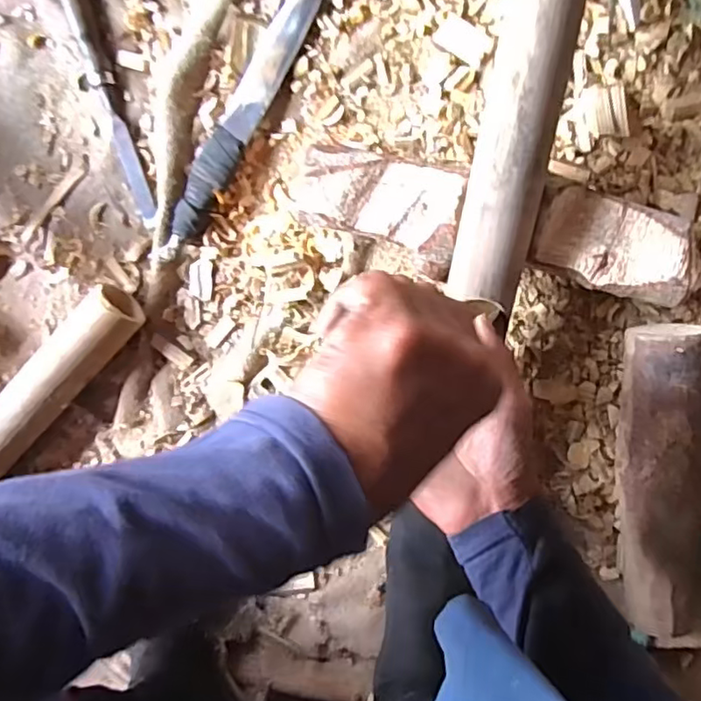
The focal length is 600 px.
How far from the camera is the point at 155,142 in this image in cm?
56.6

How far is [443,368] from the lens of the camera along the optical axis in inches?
10.18

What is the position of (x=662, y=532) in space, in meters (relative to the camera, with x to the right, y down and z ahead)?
(0.251, 0.145, 0.478)

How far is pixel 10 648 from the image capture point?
7.96 inches

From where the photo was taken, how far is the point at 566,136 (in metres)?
0.51

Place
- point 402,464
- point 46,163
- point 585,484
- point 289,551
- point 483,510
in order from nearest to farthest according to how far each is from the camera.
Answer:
point 289,551 → point 402,464 → point 483,510 → point 585,484 → point 46,163

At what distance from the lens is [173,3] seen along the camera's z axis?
559 mm

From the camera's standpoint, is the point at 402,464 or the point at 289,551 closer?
the point at 289,551

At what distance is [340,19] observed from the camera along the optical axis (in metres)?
0.53

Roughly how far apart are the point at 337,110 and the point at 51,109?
28.0 centimetres

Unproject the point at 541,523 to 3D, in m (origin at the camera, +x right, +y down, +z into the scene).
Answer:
(0.117, 0.105, 0.367)

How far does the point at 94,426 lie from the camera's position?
0.60 m

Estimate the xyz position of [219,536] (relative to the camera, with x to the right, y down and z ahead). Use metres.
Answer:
(-0.047, 0.068, 0.227)

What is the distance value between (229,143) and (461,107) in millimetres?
212

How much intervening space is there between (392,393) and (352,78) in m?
0.39

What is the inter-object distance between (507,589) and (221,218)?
39.5 centimetres

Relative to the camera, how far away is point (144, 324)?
0.58 meters

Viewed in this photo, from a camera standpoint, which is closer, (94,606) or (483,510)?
(94,606)

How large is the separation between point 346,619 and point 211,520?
1.323ft

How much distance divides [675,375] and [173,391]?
439mm

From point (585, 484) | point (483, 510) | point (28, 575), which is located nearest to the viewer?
point (28, 575)

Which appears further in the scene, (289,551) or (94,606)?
(289,551)

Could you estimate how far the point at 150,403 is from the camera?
59.2 centimetres
